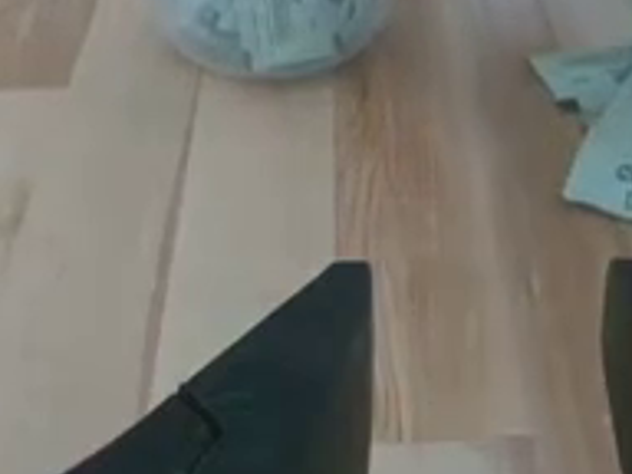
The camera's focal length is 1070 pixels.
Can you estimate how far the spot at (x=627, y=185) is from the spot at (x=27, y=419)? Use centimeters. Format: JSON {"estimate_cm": 17.2}
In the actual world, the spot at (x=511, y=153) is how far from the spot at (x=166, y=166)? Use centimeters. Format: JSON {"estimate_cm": 10.4}
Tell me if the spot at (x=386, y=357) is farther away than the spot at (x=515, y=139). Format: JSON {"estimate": false}
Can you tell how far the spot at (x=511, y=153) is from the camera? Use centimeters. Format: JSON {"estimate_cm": 32.0}
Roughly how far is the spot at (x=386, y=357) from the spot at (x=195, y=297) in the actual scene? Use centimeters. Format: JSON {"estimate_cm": 5.3}
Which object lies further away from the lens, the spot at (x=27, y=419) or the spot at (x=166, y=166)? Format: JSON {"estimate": "spot at (x=166, y=166)"}
